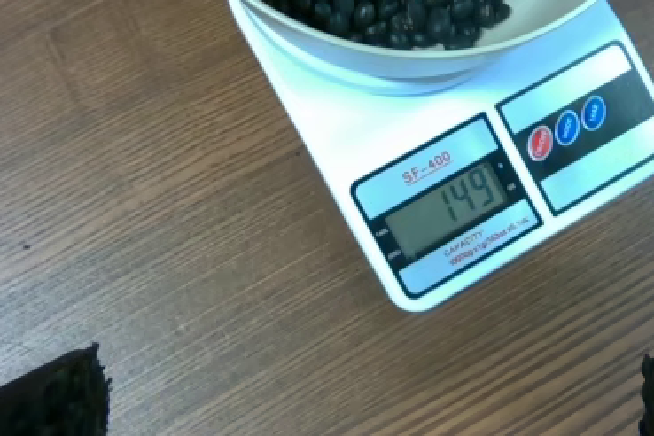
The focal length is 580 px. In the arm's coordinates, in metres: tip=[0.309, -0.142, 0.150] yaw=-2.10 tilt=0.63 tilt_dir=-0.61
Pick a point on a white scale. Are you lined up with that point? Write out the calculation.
White scale: at (467, 165)
Spot straight below the gripper: (365, 319)
Error right in the image ~ 0.043 m
Error up in the image ~ 0.066 m
Image right, in the arm's axes = (cos(yaw), sin(yaw)) = (cos(-2.10), sin(-2.10)) = (-0.505, -0.863)
Image up, in the arm's axes = (-sin(yaw), cos(yaw)) = (0.863, -0.505)
Move = error right * image right + error up * image up = 0.043 * (-0.505, -0.863) + 0.066 * (0.863, -0.505) = (0.035, -0.070) m
New position = tip + move = (0.309, -0.142) + (0.035, -0.070) = (0.344, -0.212) m
Distance to move = sqrt(0.035**2 + (-0.070)**2) = 0.078 m
Lined up (within 0.02 m)? 0.078 >= 0.02, so no
